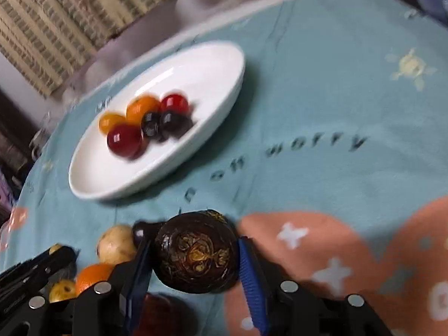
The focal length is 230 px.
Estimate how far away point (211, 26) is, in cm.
42.3
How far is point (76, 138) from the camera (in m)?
0.444
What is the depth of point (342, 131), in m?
0.129
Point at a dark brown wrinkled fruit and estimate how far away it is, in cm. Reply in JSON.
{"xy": [198, 251], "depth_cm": 10.8}
